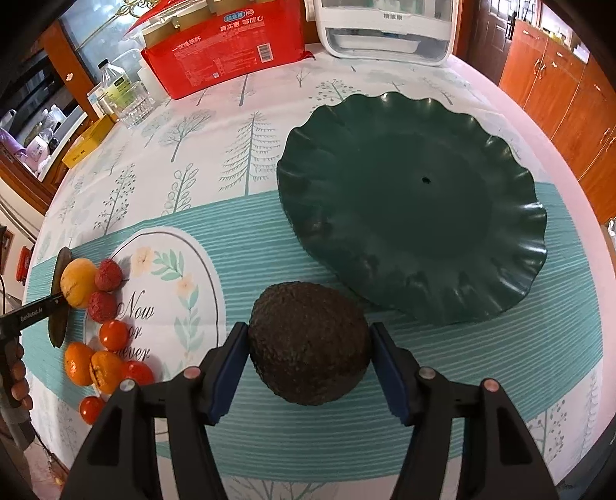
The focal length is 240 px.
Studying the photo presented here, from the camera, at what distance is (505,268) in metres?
0.125

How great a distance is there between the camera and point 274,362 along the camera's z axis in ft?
0.313

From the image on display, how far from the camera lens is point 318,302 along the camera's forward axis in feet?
0.347

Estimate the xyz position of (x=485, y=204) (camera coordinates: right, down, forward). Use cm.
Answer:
(14.9, -5.1, 15.3)

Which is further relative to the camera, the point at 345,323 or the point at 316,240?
the point at 316,240

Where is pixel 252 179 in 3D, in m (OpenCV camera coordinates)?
(-0.052, -0.079, 0.203)

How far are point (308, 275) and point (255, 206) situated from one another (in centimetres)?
7.7

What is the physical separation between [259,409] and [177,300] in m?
0.105

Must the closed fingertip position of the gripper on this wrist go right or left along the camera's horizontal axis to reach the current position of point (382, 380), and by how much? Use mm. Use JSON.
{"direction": "right", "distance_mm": 31}

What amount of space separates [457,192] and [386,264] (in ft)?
0.326

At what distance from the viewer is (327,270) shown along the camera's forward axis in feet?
0.529

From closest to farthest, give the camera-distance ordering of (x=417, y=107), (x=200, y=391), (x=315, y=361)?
(x=200, y=391) → (x=315, y=361) → (x=417, y=107)

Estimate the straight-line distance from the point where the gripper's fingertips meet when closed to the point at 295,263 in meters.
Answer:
0.054

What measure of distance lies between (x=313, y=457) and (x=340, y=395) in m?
0.064

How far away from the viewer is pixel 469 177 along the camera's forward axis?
0.164 metres

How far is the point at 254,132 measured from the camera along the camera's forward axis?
0.766 ft

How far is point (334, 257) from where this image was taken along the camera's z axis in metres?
0.137

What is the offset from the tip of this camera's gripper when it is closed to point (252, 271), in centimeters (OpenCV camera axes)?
(-4.2, -3.2, 3.9)

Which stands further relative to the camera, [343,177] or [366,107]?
[366,107]

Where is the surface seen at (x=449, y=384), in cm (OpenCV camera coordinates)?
(5.0, 4.3, 6.5)

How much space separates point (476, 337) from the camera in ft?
0.421

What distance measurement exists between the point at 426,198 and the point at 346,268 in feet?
0.308

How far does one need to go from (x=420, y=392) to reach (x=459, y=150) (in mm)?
220

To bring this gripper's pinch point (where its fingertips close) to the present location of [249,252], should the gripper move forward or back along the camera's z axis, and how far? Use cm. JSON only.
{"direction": "forward", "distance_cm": 4.5}

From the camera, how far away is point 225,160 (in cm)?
22.1

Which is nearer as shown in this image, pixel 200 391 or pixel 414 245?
pixel 200 391

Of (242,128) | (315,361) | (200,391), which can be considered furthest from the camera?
(242,128)
